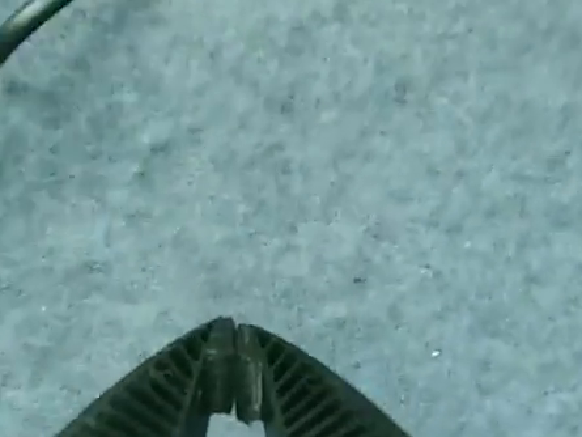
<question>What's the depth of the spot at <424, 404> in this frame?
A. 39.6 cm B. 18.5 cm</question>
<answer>B</answer>
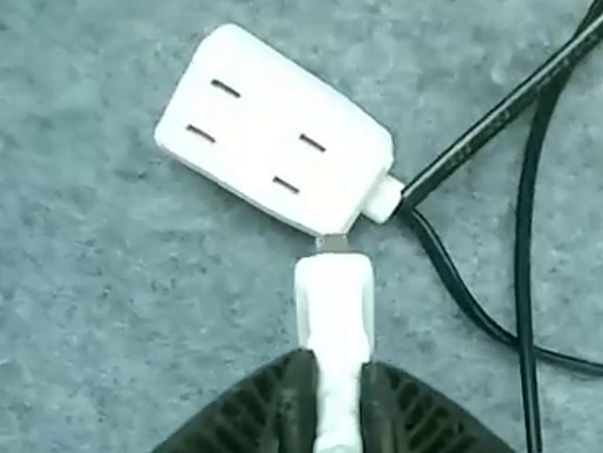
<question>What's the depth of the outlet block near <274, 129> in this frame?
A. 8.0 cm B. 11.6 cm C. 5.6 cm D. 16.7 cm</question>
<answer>D</answer>
